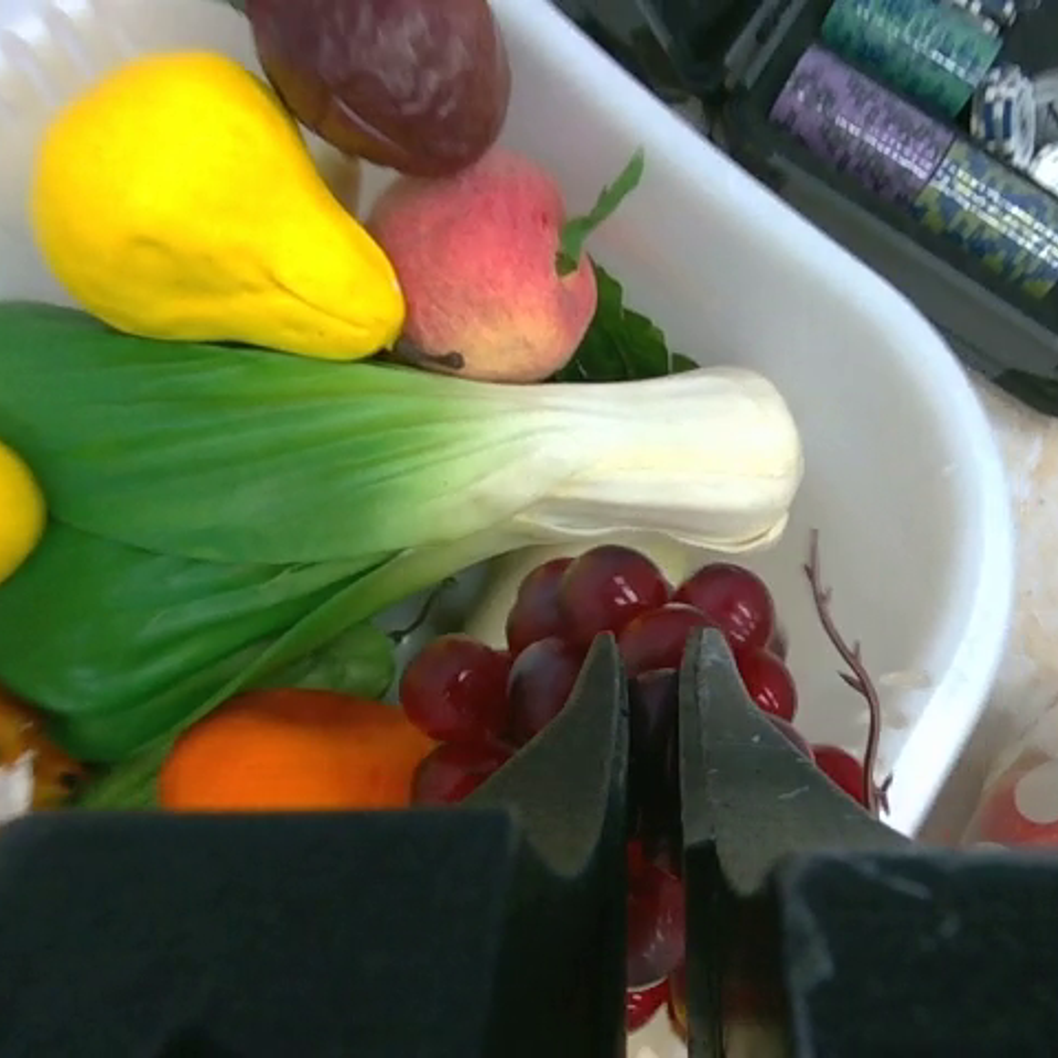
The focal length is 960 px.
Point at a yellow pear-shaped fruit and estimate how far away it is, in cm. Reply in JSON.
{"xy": [206, 247], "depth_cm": 22.4}
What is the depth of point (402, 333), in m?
0.267
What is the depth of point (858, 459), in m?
0.280
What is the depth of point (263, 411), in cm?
24.4
